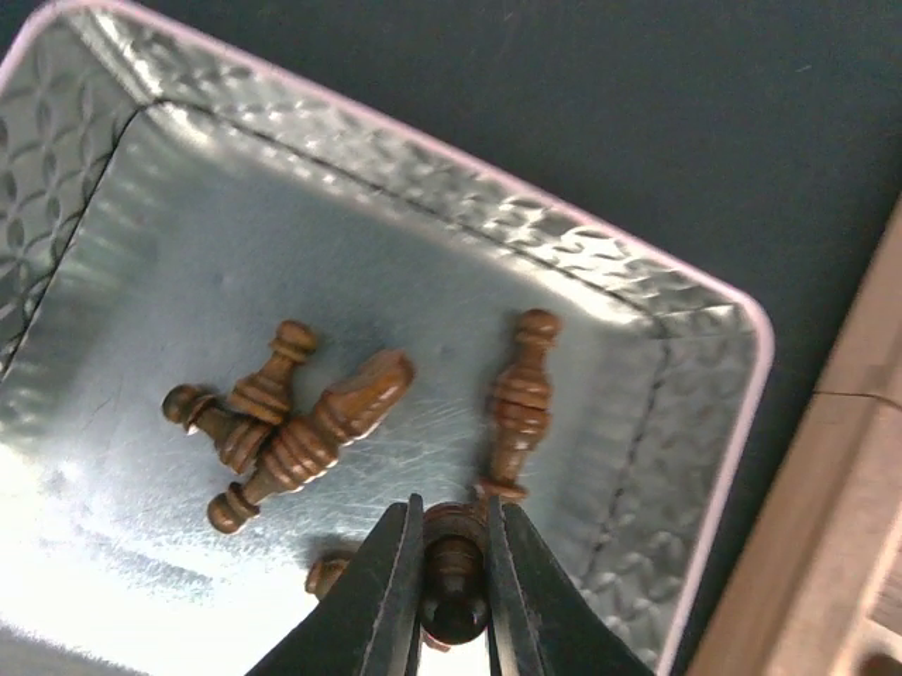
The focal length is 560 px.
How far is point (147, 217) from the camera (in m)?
0.150
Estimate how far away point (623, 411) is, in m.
0.172
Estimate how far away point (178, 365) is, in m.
0.150
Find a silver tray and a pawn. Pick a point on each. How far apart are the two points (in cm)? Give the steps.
Silver tray: at (199, 197), depth ≈ 15.3 cm
Pawn: at (261, 395), depth ≈ 14.1 cm
Gap across the image ≈ 5.8 cm
Depth gap = 15.3 − 14.1 = 1.2 cm
Total distance = √(gap across the image² + depth gap²) = √(5.8² + 1.2²) = 5.9 cm
